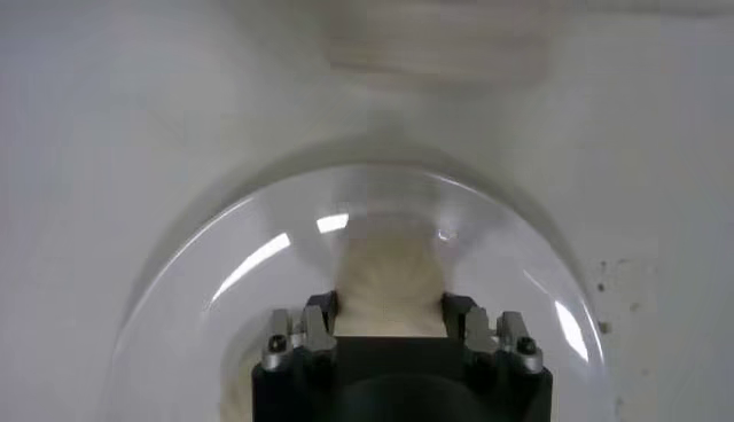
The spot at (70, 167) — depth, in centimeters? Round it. 24 centimeters
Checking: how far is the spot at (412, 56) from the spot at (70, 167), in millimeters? 235 millimeters
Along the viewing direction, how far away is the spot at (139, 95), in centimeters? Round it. 25 centimeters
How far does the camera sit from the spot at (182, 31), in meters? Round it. 0.25 meters
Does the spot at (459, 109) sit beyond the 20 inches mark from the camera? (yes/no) no
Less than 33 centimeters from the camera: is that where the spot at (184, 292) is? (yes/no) yes
